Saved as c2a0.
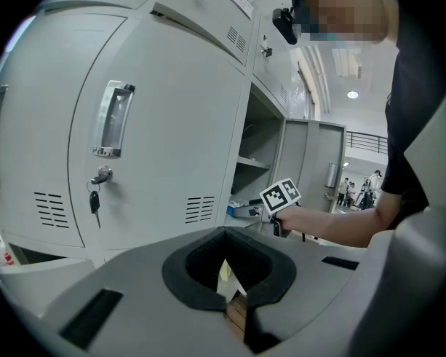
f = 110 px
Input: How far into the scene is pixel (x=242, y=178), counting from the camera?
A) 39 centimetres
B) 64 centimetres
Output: B
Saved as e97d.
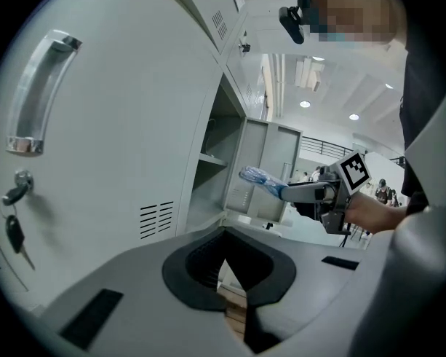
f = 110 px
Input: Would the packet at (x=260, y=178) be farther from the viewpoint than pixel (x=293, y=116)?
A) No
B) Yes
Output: A
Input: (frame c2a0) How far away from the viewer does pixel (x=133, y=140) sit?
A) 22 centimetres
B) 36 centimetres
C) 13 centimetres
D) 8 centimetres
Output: C
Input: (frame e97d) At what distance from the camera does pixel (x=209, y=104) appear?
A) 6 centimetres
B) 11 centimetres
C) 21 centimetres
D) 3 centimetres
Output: C
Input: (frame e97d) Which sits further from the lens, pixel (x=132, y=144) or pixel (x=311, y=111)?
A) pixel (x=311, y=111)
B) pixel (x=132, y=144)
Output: A
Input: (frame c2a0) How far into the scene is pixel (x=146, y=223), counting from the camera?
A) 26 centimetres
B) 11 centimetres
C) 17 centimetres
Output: C
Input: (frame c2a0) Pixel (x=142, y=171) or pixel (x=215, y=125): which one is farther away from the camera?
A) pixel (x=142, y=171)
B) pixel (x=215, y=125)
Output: B
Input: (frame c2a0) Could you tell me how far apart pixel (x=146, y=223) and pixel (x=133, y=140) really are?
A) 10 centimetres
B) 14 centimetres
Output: B
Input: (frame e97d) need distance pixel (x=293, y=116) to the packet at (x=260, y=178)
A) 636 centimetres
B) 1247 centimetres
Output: A
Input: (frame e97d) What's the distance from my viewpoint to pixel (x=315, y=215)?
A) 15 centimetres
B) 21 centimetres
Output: B
